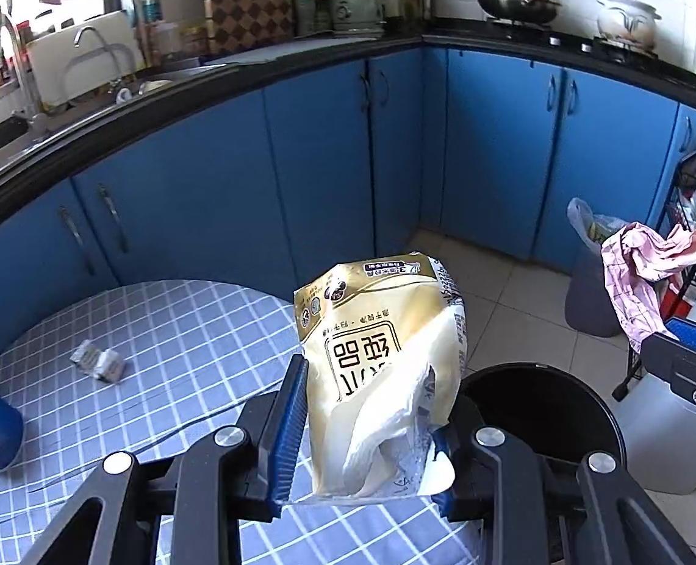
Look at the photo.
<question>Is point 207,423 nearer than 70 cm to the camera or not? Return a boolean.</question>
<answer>True</answer>
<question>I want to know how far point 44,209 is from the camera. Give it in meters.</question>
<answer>0.367 m, roughly.</answer>
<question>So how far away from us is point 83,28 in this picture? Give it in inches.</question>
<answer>It's roughly 21.6 in from the lens.</answer>
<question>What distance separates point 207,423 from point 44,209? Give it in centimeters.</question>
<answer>About 36.1 cm, straight-line.</answer>
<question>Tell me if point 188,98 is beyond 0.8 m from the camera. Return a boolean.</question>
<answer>False</answer>
